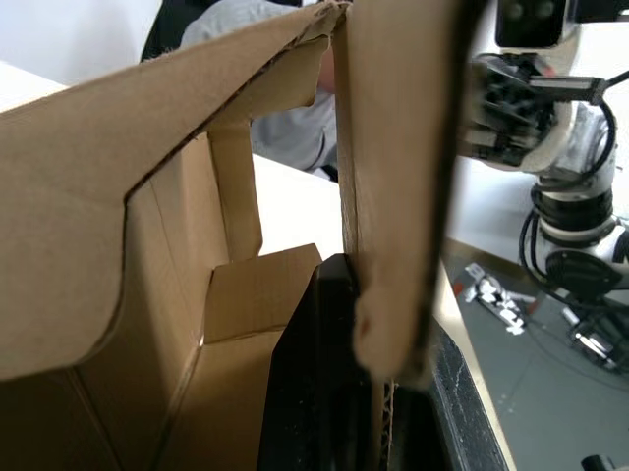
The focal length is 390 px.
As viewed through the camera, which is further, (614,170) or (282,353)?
(614,170)

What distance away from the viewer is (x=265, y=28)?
2.11 inches

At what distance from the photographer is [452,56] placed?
0.040 metres

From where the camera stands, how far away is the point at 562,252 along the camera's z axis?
1.150 feet

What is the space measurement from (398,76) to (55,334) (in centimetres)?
5.5

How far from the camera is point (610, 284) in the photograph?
1.112ft

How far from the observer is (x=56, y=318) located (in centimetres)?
4.9

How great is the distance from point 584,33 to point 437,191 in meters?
0.272

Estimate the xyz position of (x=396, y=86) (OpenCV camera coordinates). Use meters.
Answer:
(0.011, -0.019, 0.051)

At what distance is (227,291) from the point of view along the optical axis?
0.543 feet

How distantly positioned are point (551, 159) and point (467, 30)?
0.263 m

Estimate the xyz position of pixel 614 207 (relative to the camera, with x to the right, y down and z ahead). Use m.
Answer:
(0.256, -0.021, 0.326)

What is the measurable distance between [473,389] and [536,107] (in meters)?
0.208

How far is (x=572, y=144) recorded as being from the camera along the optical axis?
0.846ft

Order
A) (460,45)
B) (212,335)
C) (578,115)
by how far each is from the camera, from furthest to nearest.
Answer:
(578,115) → (212,335) → (460,45)

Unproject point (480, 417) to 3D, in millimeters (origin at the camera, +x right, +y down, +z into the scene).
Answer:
(25, 28, 58)

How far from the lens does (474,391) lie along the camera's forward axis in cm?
6.1

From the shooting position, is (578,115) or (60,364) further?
(578,115)

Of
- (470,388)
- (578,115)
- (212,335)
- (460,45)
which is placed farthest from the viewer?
(578,115)

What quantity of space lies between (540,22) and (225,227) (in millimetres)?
201

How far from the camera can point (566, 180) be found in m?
0.294

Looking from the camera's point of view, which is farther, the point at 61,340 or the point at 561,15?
the point at 561,15

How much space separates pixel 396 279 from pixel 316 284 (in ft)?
0.069
